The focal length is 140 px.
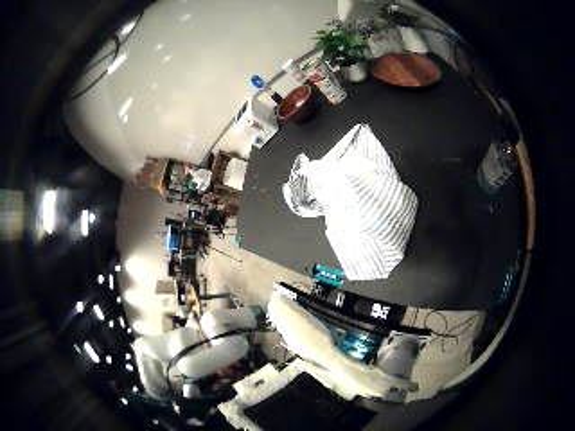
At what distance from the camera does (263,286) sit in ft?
5.811

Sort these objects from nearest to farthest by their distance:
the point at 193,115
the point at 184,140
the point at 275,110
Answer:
the point at 275,110, the point at 193,115, the point at 184,140

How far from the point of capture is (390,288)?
22.3 centimetres

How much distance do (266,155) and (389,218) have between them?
2.084ft

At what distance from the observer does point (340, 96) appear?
373 millimetres

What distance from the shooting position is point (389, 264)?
229mm

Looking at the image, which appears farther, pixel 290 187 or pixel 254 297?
pixel 254 297

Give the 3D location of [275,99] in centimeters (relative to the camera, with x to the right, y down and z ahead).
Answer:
(-4.9, -53.3, 52.0)

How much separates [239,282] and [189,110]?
2.569 m

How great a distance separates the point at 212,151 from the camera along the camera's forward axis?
144.6 centimetres

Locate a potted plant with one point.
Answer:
(342,40)

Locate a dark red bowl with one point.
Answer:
(295, 103)

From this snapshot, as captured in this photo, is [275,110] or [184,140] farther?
[184,140]

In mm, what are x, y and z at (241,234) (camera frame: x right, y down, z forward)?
(-241, 117, 710)

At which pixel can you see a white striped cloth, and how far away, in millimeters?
(358,202), 226 millimeters

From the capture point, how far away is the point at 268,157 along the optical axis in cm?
66.1

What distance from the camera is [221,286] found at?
9.221 feet

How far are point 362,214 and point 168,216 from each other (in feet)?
19.649

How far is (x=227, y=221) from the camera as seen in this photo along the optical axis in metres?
3.048

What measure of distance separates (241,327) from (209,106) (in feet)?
4.350
